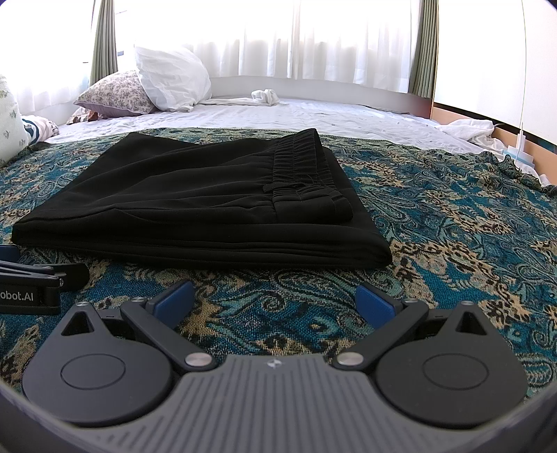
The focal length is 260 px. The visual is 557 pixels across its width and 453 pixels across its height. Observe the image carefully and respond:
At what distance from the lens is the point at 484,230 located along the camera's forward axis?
225 mm

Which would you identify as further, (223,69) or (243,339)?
(223,69)

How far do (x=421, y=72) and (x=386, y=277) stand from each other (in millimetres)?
1785

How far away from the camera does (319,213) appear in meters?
0.190

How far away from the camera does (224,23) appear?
126.7 centimetres

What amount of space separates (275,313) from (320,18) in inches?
68.56

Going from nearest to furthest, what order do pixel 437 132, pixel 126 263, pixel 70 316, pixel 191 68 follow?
pixel 70 316 → pixel 126 263 → pixel 437 132 → pixel 191 68

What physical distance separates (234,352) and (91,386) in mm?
83

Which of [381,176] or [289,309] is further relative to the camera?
[381,176]

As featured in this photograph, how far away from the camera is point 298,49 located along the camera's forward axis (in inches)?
53.11

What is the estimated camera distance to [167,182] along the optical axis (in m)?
0.242

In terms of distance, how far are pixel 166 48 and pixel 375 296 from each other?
134.3 centimetres

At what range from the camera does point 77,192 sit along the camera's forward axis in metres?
0.219

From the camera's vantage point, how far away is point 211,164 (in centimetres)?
28.2

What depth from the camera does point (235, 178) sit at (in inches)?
9.87

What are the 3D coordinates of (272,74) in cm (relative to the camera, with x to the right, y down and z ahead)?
(-2.3, -91.5, 143.7)

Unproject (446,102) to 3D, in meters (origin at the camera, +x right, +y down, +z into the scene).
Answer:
(0.995, -0.699, 1.166)

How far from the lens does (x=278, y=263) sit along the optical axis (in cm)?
16.6

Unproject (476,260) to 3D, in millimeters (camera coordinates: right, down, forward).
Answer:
(178, 34, 180)

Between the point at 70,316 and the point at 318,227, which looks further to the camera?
the point at 318,227

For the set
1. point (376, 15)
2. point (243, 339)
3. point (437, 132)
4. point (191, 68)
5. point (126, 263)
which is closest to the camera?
point (243, 339)

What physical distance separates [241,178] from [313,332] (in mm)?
167

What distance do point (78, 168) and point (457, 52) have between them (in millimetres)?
1701
